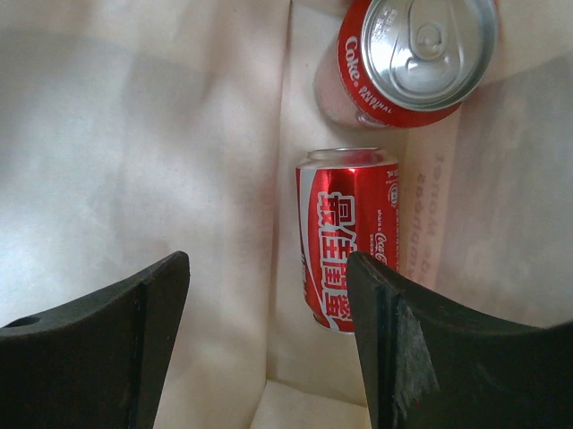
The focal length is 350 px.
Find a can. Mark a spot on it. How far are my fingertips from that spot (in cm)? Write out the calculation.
Where the fingertips would meet: pixel (268, 257), depth ≈ 14.9 cm
Can: pixel (346, 187), depth ≈ 19.8 cm
Ahead = object depth - fingertip depth = 19.8 - 14.9 = 4.9 cm
Right of the fingertips ≈ 4.2 cm
Down from the fingertips ≈ -3.4 cm
Distance = sqrt(ahead^2 + right^2 + down^2) = sqrt(4.9^2 + 4.2^2 + (-3.4)^2) = 7.3 cm
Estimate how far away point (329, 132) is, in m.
0.245
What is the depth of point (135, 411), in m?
0.098
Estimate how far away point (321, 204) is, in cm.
20.3
